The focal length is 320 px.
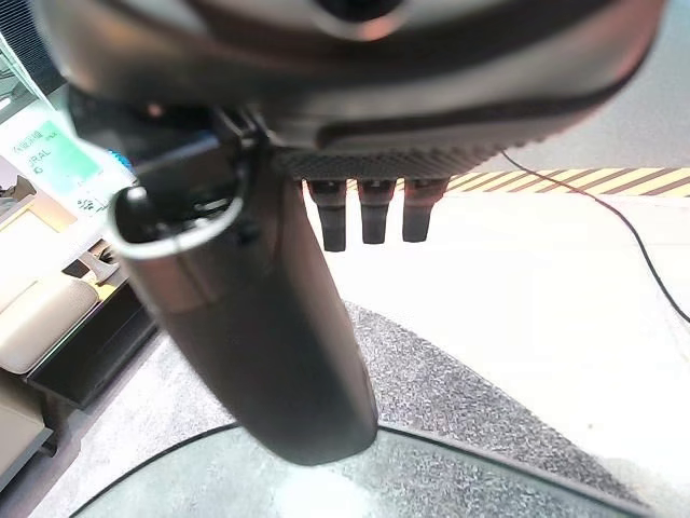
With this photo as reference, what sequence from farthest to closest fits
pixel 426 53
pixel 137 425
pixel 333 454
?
1. pixel 137 425
2. pixel 333 454
3. pixel 426 53

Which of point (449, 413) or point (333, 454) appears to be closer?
point (333, 454)

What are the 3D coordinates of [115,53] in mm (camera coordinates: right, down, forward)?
(-30, -28, 43)

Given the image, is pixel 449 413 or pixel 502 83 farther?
pixel 449 413

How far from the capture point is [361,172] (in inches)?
2.78

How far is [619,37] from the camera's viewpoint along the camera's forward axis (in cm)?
4.6

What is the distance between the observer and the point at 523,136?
0.057 metres

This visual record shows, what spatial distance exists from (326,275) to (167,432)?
865 millimetres

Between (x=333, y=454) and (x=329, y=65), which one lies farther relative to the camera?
(x=333, y=454)

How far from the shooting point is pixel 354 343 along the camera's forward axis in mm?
84

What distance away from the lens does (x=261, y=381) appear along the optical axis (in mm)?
63

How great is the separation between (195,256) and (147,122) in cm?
2.1

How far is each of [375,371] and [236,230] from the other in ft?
1.553

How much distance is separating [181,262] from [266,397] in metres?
0.032

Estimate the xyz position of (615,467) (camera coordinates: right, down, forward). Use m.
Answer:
(0.235, 0.171, 0.281)

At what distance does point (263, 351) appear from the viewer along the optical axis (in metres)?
0.061

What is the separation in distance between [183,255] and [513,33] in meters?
0.057

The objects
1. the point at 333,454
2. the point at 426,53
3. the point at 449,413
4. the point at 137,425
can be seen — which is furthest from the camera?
the point at 137,425

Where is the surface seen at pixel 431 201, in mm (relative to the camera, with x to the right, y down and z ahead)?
(34, -26, 125)

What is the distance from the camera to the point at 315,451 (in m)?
0.076

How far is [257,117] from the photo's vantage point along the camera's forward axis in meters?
0.052

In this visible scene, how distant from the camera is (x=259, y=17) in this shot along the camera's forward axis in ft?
0.141
